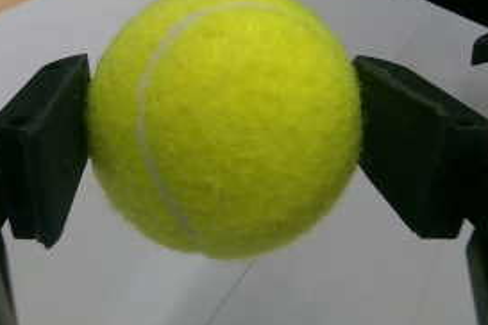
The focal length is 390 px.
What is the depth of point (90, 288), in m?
0.22
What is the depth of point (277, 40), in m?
0.09
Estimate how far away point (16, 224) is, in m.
0.08
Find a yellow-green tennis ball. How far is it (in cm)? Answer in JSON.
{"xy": [226, 116], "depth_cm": 8.0}
